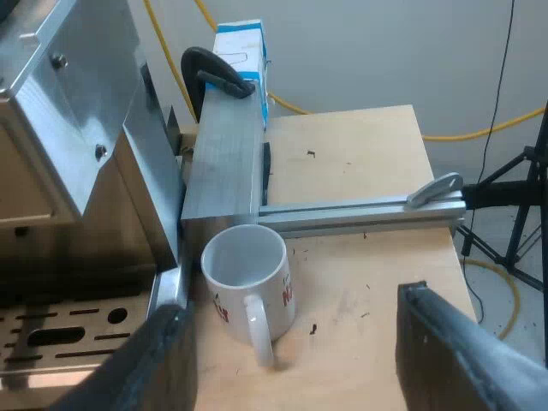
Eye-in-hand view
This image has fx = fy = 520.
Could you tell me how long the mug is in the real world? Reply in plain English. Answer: About 0.137 meters.
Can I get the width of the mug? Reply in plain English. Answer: I'd estimate 0.079 meters.
